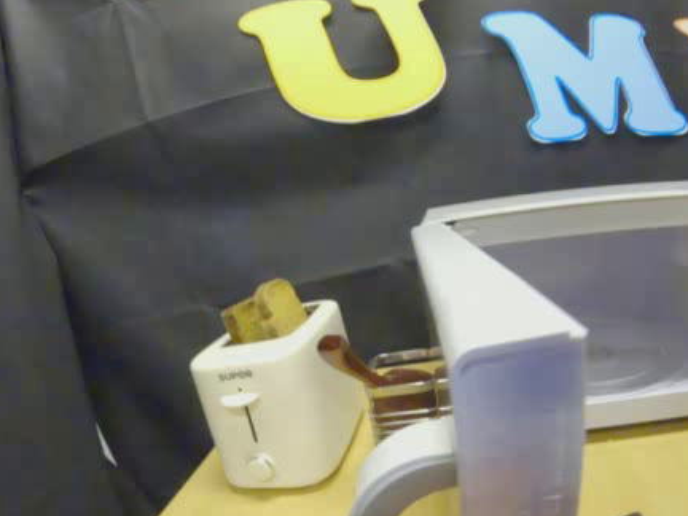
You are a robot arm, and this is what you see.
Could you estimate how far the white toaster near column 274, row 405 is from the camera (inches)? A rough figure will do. 18 inches
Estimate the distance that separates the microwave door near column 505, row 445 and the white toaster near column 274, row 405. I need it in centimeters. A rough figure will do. 39 centimeters
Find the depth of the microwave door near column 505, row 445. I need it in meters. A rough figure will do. 0.11 meters
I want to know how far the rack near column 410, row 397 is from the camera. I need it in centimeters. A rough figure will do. 50 centimeters
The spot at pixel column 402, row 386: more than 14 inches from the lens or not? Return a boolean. true
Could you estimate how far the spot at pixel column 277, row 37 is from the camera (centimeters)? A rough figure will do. 87 centimeters
